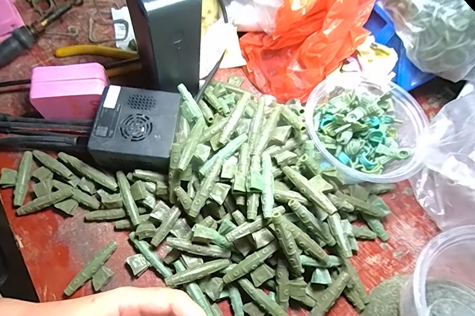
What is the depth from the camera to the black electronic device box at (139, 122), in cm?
26.5
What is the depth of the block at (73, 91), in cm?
28.0
